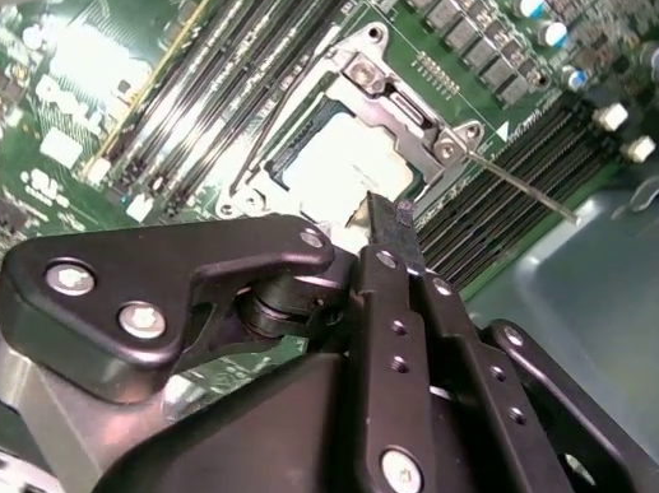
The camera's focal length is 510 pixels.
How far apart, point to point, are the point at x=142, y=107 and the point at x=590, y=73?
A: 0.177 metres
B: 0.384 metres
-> A
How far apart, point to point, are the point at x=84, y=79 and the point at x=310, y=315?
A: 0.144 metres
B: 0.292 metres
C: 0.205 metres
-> A
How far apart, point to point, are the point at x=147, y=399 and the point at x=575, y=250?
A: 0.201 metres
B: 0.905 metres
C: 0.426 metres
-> A
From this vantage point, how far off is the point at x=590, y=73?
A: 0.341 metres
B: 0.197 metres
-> B
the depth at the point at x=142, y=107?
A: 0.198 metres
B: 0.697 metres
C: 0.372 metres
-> A
